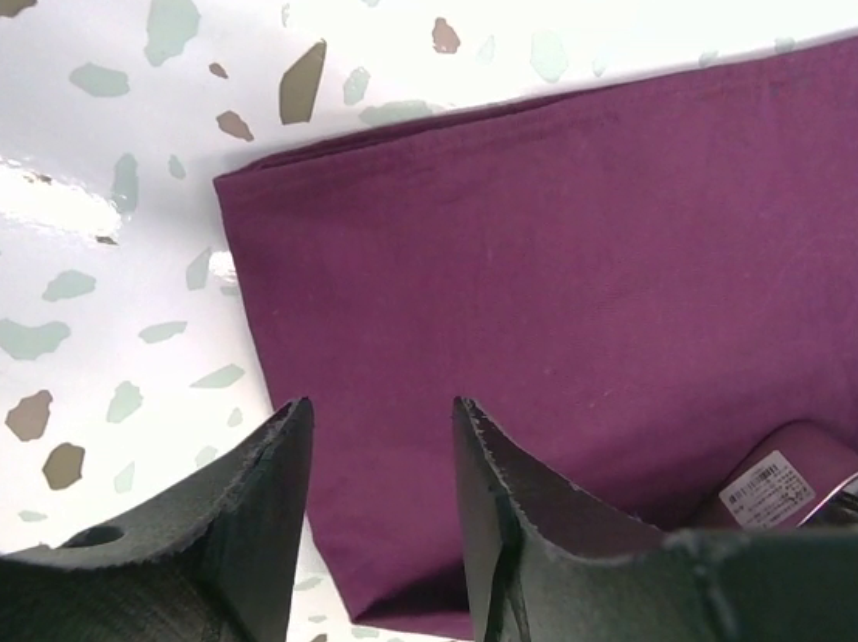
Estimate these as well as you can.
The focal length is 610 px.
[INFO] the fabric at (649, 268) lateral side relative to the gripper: right
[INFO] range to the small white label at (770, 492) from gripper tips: 25 cm
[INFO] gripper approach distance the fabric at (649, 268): 9 cm
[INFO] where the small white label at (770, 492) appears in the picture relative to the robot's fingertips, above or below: below
